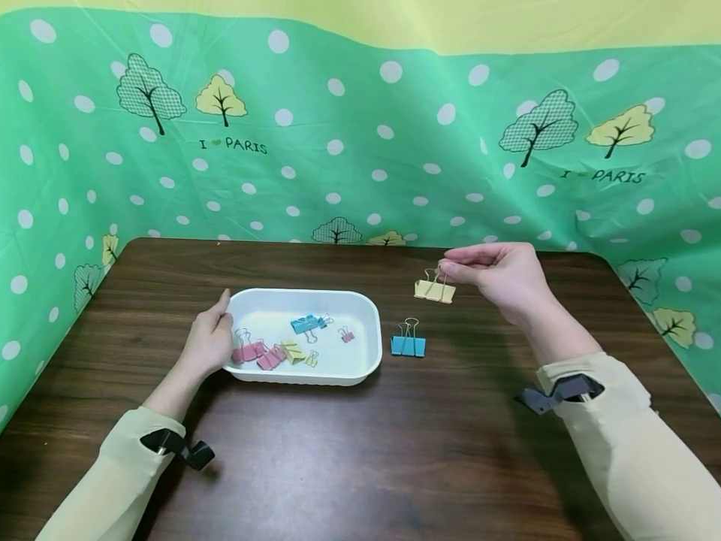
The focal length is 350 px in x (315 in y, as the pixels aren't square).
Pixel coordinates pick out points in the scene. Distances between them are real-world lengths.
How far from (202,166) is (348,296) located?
360 mm

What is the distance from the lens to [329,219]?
2.258 ft

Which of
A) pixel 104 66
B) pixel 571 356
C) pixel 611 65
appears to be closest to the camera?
pixel 571 356

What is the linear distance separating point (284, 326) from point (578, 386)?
0.398 metres

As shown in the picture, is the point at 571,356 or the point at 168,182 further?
the point at 168,182

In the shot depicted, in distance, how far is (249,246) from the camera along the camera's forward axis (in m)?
0.732

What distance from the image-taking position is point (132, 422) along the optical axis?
0.361 m

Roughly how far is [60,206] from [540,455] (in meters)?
0.774

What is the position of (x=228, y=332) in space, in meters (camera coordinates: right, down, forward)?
(-0.185, 0.098, 0.470)

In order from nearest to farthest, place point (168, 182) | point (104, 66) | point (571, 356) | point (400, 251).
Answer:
point (571, 356), point (104, 66), point (168, 182), point (400, 251)

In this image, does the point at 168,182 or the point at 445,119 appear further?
the point at 168,182

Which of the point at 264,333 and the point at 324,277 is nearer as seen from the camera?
the point at 264,333

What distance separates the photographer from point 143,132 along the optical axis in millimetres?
526

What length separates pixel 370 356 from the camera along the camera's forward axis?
0.555m

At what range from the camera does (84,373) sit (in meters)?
0.491

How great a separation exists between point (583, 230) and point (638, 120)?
22.2 cm

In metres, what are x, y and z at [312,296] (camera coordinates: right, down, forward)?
(-0.083, 0.050, 0.599)

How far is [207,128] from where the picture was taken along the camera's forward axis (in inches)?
20.74

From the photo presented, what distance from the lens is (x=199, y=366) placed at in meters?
0.425

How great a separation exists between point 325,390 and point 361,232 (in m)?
0.350

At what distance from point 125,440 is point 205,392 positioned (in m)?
0.153

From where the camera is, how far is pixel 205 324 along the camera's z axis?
466 millimetres

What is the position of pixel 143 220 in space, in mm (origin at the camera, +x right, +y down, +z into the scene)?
(-459, -119, 684)
